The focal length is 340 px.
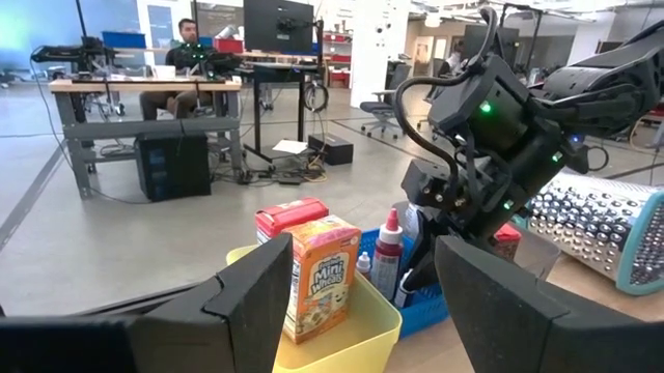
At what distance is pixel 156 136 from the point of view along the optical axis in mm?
2346

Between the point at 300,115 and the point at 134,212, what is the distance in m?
1.795

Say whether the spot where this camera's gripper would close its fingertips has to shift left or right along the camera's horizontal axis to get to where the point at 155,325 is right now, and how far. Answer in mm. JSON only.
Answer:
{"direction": "left", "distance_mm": 31}

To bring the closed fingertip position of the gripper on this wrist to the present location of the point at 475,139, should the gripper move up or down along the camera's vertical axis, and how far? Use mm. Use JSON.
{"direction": "up", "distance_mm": 64}

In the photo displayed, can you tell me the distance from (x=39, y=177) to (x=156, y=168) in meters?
1.233

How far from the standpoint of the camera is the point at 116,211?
7.638 ft

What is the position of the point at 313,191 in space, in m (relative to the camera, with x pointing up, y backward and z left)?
(-0.015, -2.830, 0.178)

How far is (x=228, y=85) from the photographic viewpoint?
261.6 centimetres

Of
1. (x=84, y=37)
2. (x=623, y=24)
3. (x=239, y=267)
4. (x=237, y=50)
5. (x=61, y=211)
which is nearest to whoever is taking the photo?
(x=239, y=267)

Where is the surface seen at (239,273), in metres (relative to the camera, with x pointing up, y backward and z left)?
(-0.019, -0.076, 0.022)

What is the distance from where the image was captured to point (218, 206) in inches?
97.75

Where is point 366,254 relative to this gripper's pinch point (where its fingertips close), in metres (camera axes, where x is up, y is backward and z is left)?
(-0.068, -0.341, -0.032)

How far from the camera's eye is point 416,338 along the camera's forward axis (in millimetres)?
373

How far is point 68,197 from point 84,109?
67.4 cm

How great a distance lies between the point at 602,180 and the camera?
0.498 meters

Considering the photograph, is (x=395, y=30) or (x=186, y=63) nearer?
(x=186, y=63)

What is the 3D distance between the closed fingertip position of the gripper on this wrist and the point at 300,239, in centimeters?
21.1

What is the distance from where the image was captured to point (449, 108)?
29.7 centimetres

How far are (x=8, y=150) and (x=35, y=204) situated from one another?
4.908 feet

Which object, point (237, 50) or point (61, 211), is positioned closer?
point (61, 211)

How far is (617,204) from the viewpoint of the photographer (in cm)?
45.2

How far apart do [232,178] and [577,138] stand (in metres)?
2.878

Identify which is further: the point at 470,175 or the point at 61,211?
the point at 61,211

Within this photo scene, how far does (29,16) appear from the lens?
353.2 centimetres

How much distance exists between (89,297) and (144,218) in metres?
0.781

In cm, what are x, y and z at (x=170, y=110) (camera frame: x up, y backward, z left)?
(62.9, -266.0, 130.7)

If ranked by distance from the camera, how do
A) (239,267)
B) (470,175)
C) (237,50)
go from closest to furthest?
(239,267)
(470,175)
(237,50)
